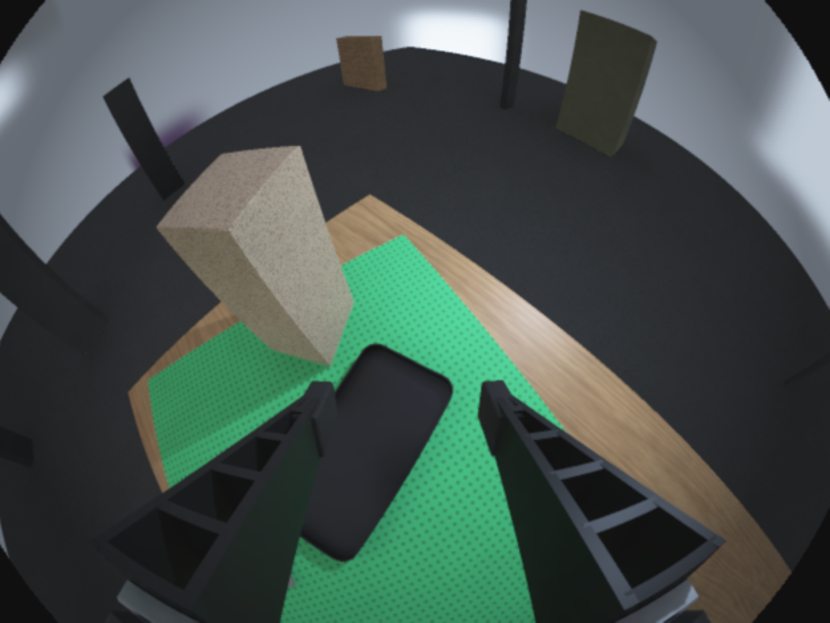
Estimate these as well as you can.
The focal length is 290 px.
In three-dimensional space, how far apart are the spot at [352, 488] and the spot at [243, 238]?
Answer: About 9 inches
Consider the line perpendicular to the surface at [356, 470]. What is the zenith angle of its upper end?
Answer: About 0 deg
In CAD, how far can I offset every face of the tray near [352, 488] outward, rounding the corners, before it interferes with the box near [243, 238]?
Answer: About 1 inch
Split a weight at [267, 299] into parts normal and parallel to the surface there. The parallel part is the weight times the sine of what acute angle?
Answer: About 90 deg
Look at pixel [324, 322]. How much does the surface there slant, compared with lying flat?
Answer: About 90 deg
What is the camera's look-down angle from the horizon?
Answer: About 61 deg
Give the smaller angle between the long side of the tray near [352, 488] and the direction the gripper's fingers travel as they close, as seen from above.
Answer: About 60 deg
